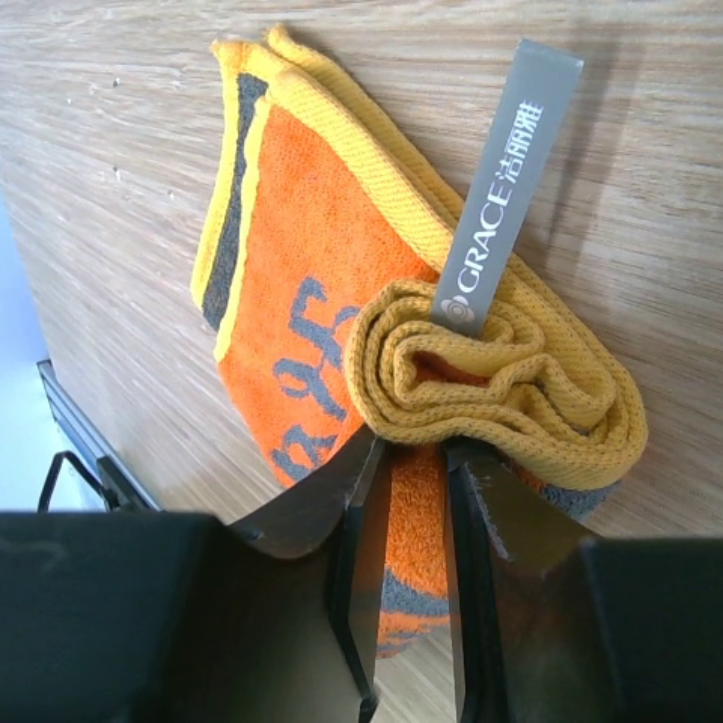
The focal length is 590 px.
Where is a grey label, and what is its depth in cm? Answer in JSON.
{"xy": [502, 181], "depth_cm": 11.0}
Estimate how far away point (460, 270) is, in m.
0.118
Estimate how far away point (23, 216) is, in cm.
50.0
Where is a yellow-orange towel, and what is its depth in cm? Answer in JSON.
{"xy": [318, 303], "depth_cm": 17.3}
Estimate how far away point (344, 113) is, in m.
0.144
